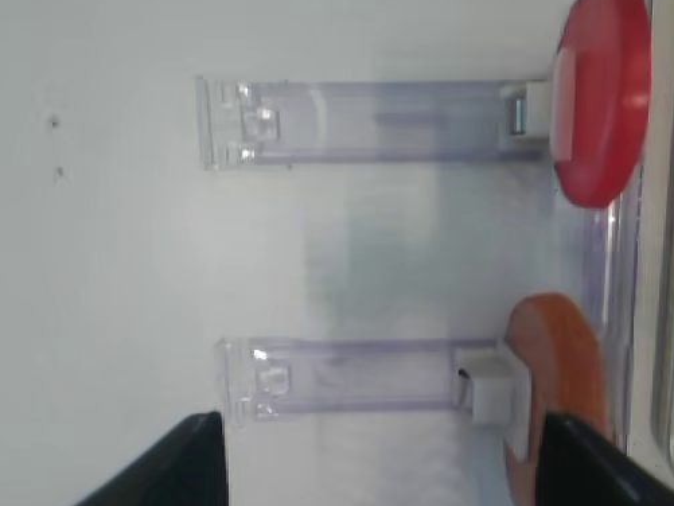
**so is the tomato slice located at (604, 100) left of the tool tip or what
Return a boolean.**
false

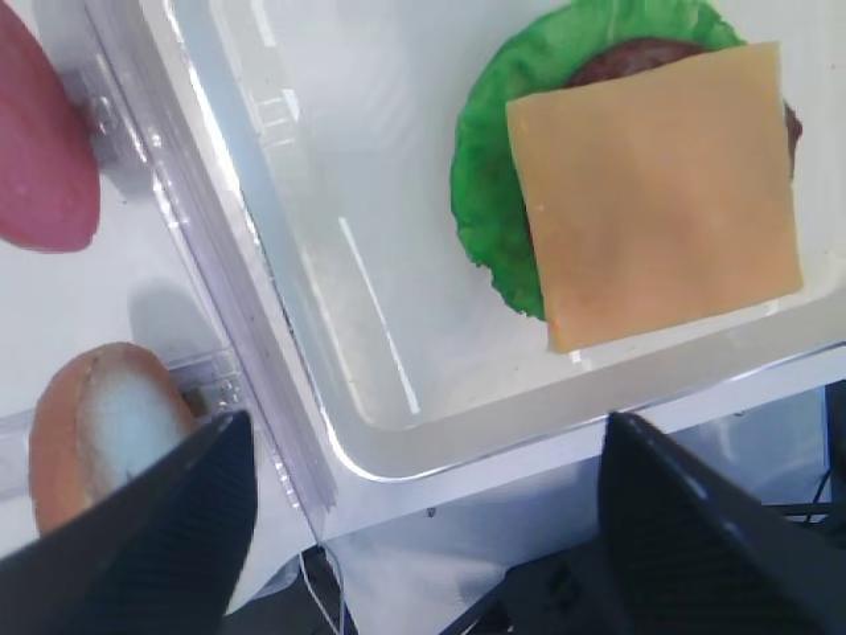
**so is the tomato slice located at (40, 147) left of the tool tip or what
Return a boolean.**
true

